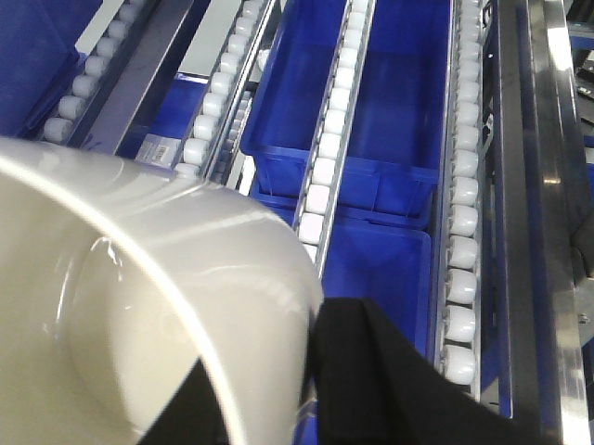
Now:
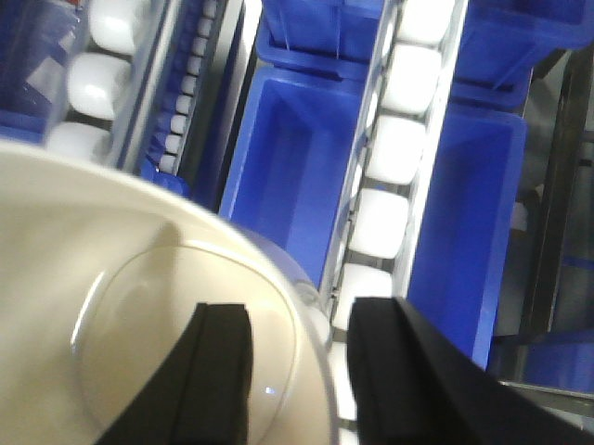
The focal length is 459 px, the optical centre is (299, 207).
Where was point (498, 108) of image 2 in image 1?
[413, 229]
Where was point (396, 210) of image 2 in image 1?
[315, 225]
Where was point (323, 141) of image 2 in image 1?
hidden
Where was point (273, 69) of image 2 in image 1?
[261, 209]
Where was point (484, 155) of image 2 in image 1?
[410, 263]
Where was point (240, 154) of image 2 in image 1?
hidden
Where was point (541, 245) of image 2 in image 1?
hidden
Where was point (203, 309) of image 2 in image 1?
on the gripper
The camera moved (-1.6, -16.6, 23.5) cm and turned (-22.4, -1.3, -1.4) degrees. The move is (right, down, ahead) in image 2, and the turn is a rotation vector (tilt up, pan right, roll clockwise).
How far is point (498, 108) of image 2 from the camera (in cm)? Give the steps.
In image 1: (413, 229)
Lens distortion: small
Corrected for the turn = (413, 229) rotated by (22.4, 1.3, 1.4) degrees = (433, 46)
Parallax in x = 433 − 498 = -65 px
Pixels from centre = 433 − 299 = 134 px
Depth = (focal length × move right − pixels from centre × move ahead) ÷ parallax = (459 × (-1.6) − 134 × 23.5) ÷ (-65) = (-734.4 − 3149) ÷ (-65) = -3883.4 ÷ (-65) = 59.7 cm
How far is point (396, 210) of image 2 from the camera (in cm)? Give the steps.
In image 1: (315, 225)
Lens distortion: small
Corrected for the turn = (315, 225) rotated by (22.4, 1.3, 1.4) degrees = (329, 39)
Parallax in y = 39 − 210 = -171 px
Pixels from centre = 39 − 207 = -168 px
Depth = (focal length × move down − pixels from centre × move ahead) ÷ parallax = (459 × (-16.6) − (-168) × 23.5) ÷ (-171) = (-7619.4 − (-3948)) ÷ (-171) = -3671.4 ÷ (-171) = 21.5 cm
